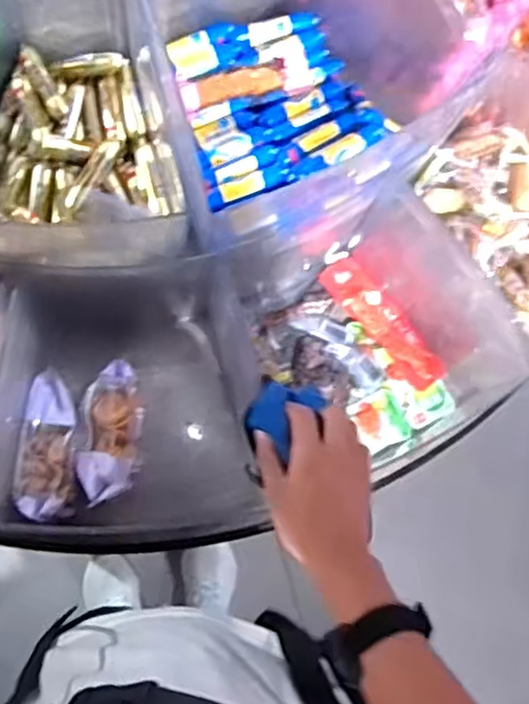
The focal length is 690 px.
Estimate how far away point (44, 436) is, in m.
0.740
